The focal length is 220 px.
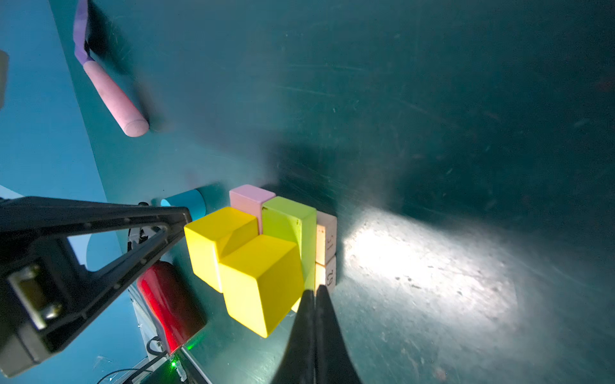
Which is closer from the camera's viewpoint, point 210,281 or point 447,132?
point 447,132

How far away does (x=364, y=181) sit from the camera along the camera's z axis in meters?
0.117

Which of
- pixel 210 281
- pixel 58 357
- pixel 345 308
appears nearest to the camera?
pixel 210 281

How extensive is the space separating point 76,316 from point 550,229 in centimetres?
20.3

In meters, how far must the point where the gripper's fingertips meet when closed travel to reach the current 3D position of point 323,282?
0.041

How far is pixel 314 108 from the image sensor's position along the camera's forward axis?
124 mm

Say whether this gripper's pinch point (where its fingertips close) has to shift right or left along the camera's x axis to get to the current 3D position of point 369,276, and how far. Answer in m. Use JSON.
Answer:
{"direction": "right", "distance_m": 0.037}

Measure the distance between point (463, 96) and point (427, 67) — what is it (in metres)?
0.018

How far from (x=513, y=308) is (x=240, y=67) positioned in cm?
19.2

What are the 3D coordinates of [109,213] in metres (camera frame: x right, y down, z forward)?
(-0.104, 0.018, 0.111)

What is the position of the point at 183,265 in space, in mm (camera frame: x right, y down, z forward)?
(-181, 119, 307)

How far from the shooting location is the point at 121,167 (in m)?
0.370

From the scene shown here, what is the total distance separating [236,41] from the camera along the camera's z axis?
14.7 centimetres

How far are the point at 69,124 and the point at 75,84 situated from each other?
0.252 ft

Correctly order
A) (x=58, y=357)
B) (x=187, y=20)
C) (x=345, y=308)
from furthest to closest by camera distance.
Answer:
(x=58, y=357) → (x=187, y=20) → (x=345, y=308)

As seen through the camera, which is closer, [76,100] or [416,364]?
[416,364]

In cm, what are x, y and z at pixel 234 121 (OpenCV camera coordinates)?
(-5.9, -4.0, 16.8)

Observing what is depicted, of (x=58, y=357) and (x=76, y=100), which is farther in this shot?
(x=58, y=357)

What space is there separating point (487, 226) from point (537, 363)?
5.9cm

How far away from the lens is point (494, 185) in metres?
0.085

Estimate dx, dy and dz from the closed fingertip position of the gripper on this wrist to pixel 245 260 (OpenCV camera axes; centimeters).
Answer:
(-3.1, -1.2, 1.1)

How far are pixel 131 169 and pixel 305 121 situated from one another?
355mm

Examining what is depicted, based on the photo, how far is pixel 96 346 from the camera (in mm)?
570

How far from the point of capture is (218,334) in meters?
0.291

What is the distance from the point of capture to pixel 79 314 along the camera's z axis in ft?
0.335

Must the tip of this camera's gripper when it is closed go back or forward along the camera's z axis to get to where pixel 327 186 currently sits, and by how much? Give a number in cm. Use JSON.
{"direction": "forward", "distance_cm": 3.7}

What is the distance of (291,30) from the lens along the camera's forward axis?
121mm
